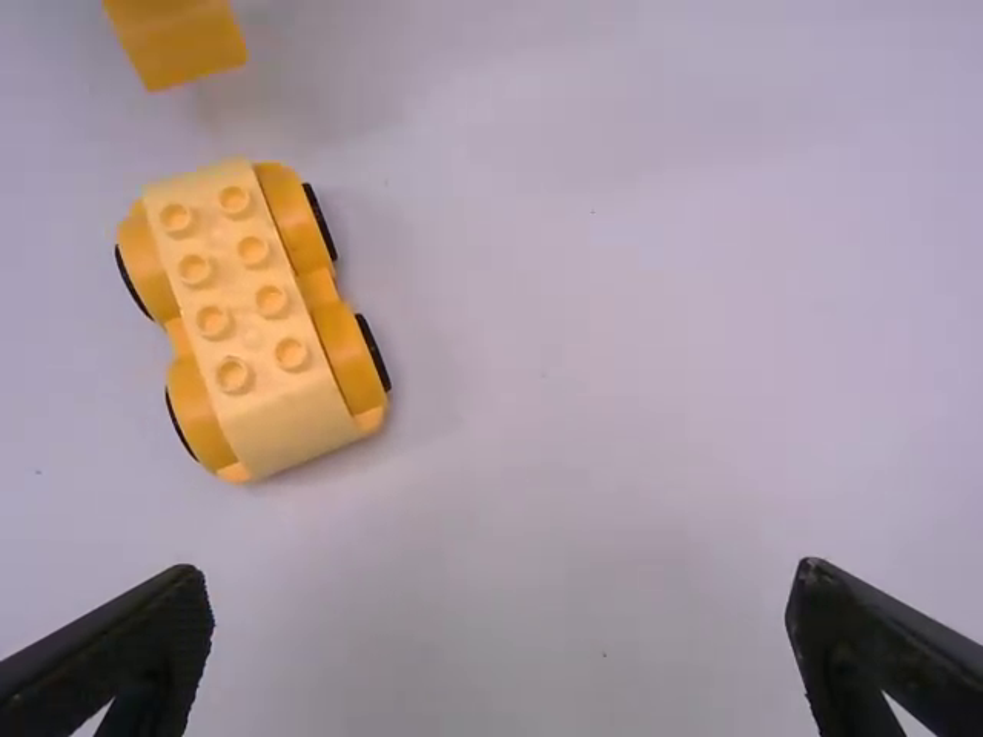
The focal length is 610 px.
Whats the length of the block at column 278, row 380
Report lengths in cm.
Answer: Approx. 8.9 centimeters
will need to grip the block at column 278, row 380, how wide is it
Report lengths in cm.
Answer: Approx. 5.0 centimeters
